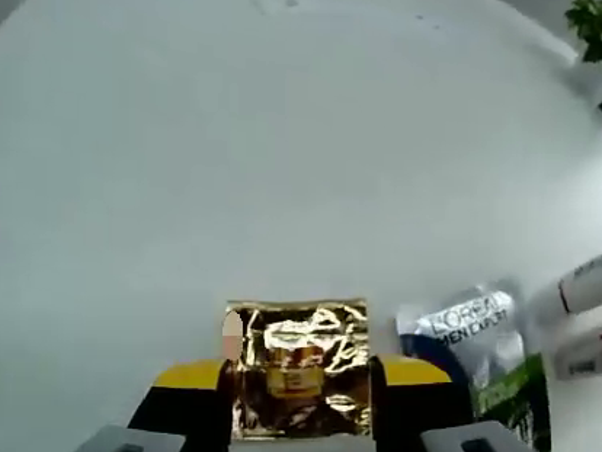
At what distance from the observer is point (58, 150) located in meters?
0.16

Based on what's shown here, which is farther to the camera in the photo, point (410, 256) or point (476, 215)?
point (476, 215)

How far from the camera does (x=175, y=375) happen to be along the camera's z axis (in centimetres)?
8.6

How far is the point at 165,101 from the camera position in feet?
0.64

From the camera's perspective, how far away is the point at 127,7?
0.25 metres

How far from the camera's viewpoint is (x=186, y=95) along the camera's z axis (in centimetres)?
20.0

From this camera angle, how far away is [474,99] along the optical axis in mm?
277

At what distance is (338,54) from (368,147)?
117mm

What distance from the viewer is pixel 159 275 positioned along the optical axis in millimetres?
144

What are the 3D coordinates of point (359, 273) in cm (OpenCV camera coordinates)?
(3.2, 2.6, 16.6)

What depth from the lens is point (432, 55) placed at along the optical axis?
0.30 metres

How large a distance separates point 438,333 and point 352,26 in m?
0.32

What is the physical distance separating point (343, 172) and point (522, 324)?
6.66 inches

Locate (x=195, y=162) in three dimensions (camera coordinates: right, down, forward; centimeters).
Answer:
(-6.4, -3.9, 17.7)

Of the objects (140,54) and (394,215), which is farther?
(140,54)

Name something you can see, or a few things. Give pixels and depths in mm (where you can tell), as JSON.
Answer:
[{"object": "silver-and-green pouch", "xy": [479, 343], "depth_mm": 155}, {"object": "gold foil sachet", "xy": [300, 365]}]

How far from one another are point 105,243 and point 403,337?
0.17m

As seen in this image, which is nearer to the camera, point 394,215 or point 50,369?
point 50,369
